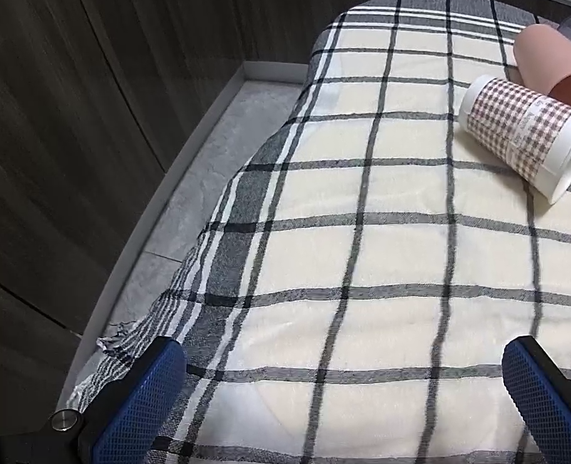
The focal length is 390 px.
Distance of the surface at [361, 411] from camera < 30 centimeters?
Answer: yes
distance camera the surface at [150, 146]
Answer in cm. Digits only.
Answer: 78.0
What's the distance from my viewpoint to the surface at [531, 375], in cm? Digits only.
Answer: 7.9
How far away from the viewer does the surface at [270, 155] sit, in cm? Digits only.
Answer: 29.5
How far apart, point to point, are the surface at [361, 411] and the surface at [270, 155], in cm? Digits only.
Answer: 19.6
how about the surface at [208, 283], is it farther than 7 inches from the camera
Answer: yes
